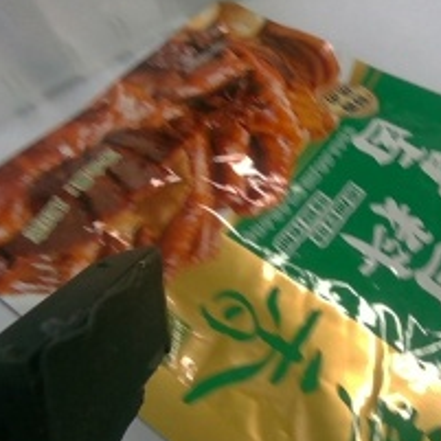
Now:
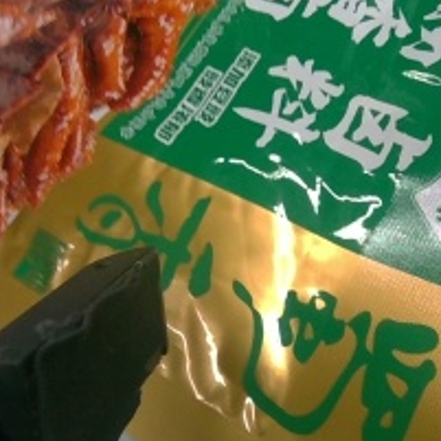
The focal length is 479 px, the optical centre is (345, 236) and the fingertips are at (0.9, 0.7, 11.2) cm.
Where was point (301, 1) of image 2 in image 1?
[399, 150]
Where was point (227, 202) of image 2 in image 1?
[335, 317]
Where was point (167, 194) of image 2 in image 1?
[285, 300]
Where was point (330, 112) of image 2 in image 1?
[419, 255]
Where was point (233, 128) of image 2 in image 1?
[341, 252]
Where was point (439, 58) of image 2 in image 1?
out of view
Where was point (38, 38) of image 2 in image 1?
[167, 129]
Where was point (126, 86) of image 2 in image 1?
[248, 194]
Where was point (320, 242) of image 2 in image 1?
[407, 362]
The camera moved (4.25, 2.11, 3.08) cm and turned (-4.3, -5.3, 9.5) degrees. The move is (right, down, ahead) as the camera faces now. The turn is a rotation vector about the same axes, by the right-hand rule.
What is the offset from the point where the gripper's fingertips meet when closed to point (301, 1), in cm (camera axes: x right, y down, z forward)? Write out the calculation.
Same point in image 1: (399, 150)
Lens distortion: small
Without the rotation = (399, 150) rotated by (4.3, 5.3, -9.5) degrees = (427, 99)
Parallax in x = 427 - 301 = 126 px
Pixels from centre = 427 - 345 = 82 px
Depth = (focal length · move right - pixels from centre · move ahead) / parallax = (479 · 4.25 - 82 · 3.08) / 126 = (2035.75 - 252.56) / 126 = 1783.19 / 126 = 14.2 cm
Right of the camera = (x - centre x) · depth / focal length = (301 - 345) · 14.2 / 479 = -1.3 cm
Down from the camera = (y - centre y) · depth / focal length = (1 - 236) · 14.2 / 479 = -7.0 cm
Offset = (right, down, depth) - fingertips = (-1.3, -7.0, 14.2) - (0.9, 0.7, 11.2) = (-2.2, -7.7, 3.0) cm
Between the fingers? no
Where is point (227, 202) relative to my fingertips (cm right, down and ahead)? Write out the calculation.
Same point in image 1: (335, 317)
Lens distortion: small
Without the rotation = (335, 317) rotated by (4.3, 5.3, -9.5) degrees = (390, 278)
Parallax in x = 390 - 227 = 163 px
Pixels from centre = 390 - 345 = 45 px
Depth = (focal length · move right - pixels from centre · move ahead) / parallax = (479 · 4.25 - 45 · 3.08) / 163 = (2035.75 - 138.6) / 163 = 1897.15 / 163 = 11.6 cm
Right of the camera = (x - centre x) · depth / focal length = (227 - 345) · 11.6 / 479 = -2.9 cm
Down from the camera = (y - centre y) · depth / focal length = (202 - 236) · 11.6 / 479 = -0.8 cm
Offset = (right, down, depth) - fingertips = (-2.9, -0.8, 11.6) - (0.9, 0.7, 11.2) = (-3.8, -1.5, 0.4) cm
Between the fingers? maybe
